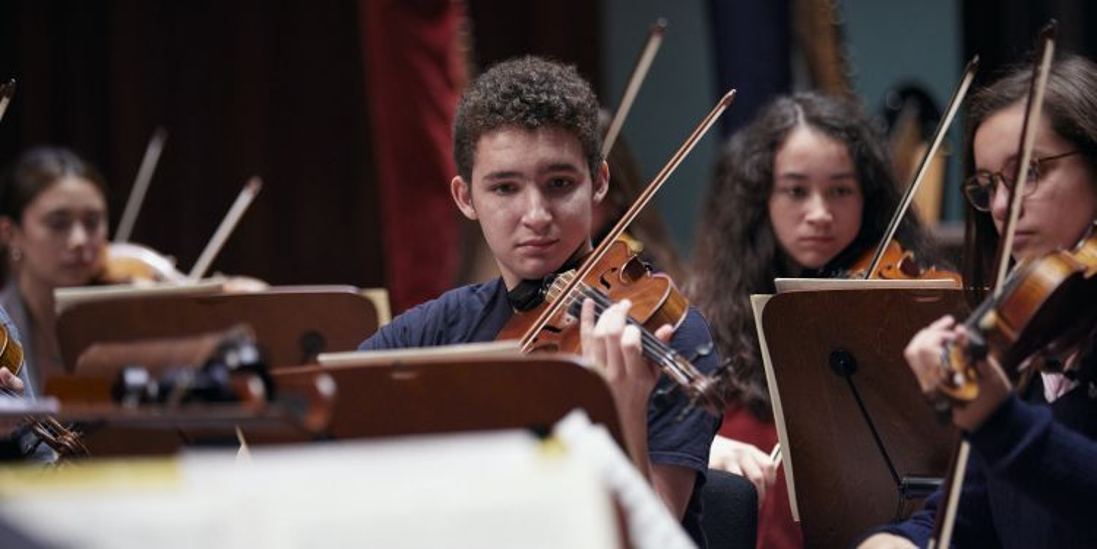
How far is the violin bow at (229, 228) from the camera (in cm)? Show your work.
Edges: (259, 176), (191, 281)
Actual span ≈ 15.5 cm
Span in pixels = √((259 - 191)² + (281 - 176)²) = 125 px
Focal length ≈ 5380 px
Distance = focal length · actual span / span in pixels = 5380 · 15.5 / 125 = 667.1 cm
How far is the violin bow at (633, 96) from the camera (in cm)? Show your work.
Edges: (664, 18), (603, 157)
Actual span ≈ 17.7 cm
Span in pixels = √((664 - 603)² + (157 - 18)²) = 152 px
Distance = focal length · actual span / span in pixels = 5380 · 17.7 / 152 = 626.5 cm
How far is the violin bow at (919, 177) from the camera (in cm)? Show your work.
Edges: (978, 56), (868, 279)
Actual span ≈ 26.8 cm
Span in pixels = √((978 - 868)² + (279 - 56)²) = 249 px
Distance = focal length · actual span / span in pixels = 5380 · 26.8 / 249 = 579.1 cm
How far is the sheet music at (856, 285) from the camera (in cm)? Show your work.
Edges: (775, 286), (956, 281)
Actual span ≈ 18.4 cm
Span in pixels = √((956 - 775)² + (286 - 281)²) = 181 px
Distance = focal length · actual span / span in pixels = 5380 · 18.4 / 181 = 546.9 cm
